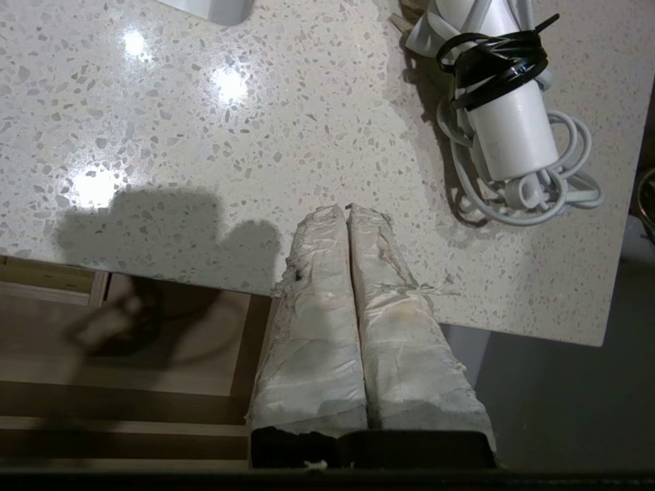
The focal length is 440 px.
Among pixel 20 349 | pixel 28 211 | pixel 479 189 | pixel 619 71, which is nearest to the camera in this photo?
pixel 28 211

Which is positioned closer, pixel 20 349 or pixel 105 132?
pixel 105 132

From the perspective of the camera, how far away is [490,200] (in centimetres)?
27.4

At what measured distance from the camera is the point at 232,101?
0.687 feet

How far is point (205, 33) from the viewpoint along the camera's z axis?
7.96 inches

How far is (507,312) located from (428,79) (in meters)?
0.17

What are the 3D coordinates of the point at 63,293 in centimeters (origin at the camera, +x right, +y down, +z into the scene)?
(-35.7, 6.5, 57.0)

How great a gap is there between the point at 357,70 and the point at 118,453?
60.3cm

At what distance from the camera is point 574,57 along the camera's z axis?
319 millimetres

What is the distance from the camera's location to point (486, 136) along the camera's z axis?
23.0 centimetres

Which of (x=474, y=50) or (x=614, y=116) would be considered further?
(x=614, y=116)

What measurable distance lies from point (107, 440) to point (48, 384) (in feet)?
0.49

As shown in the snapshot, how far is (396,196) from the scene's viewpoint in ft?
0.84

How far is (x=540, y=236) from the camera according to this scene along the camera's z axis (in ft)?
1.04

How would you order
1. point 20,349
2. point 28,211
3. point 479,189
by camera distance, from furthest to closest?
point 20,349 > point 479,189 > point 28,211

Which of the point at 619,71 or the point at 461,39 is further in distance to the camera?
the point at 619,71

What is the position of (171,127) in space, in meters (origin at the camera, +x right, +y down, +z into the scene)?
(-0.072, -0.054, 0.198)

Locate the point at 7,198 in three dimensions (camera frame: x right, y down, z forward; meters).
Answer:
(-0.130, -0.019, 0.171)

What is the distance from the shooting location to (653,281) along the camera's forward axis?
33.17 inches

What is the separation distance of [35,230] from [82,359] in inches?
23.73

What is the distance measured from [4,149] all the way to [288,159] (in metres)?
0.12

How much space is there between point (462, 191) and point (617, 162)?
0.16m

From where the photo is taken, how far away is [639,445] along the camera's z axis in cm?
91.3
